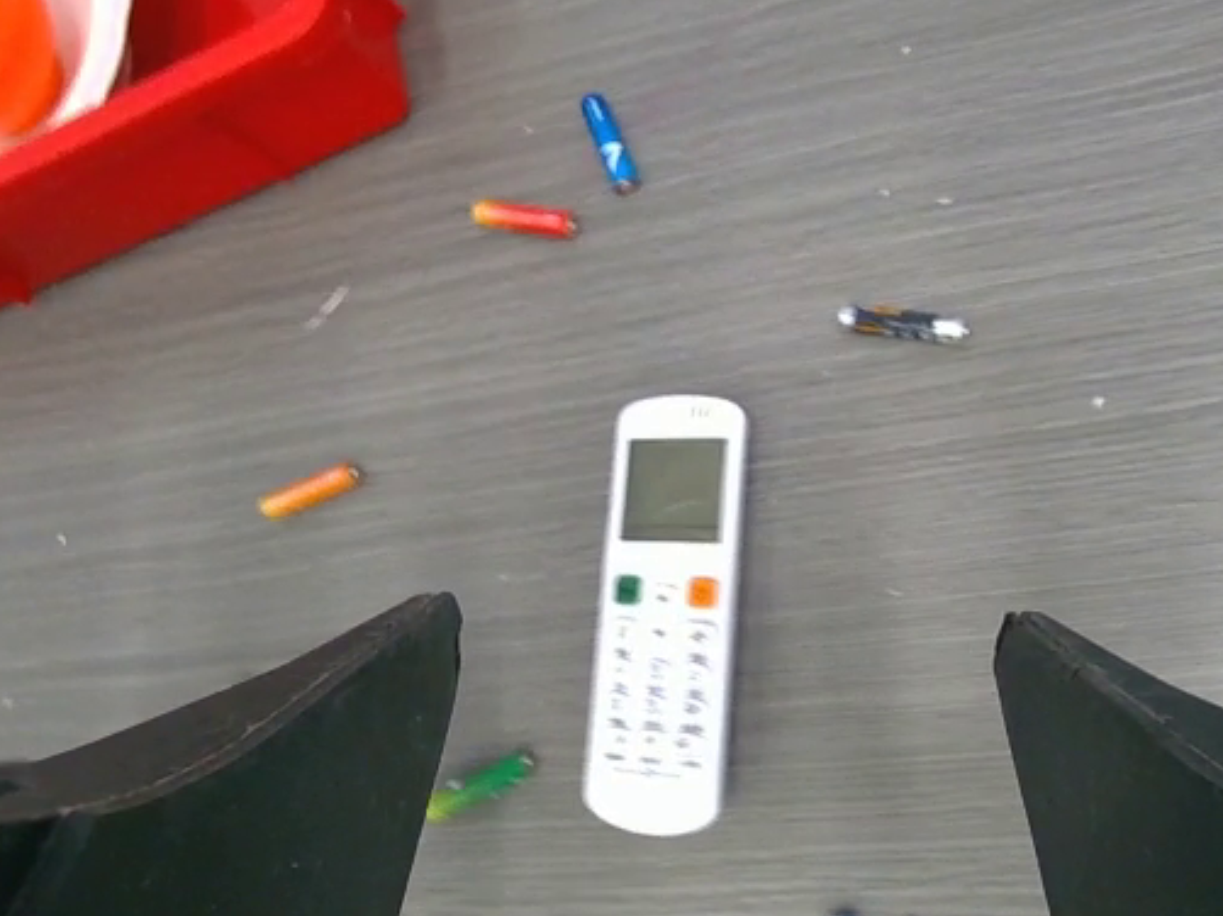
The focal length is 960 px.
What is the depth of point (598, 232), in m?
0.371
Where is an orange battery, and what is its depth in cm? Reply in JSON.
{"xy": [339, 478], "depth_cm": 37.1}
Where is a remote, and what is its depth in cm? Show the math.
Location: (654, 778)
Opposite edges: (649, 835), (687, 396)
Span in the image = √((687 − 649)² + (835 − 396)²) = 441 px
True span ≈ 14.5 cm
Depth = focal length × true span / span in the image = 960 × 14.5 / 441 = 31.6 cm
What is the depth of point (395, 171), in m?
0.402
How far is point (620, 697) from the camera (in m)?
0.311
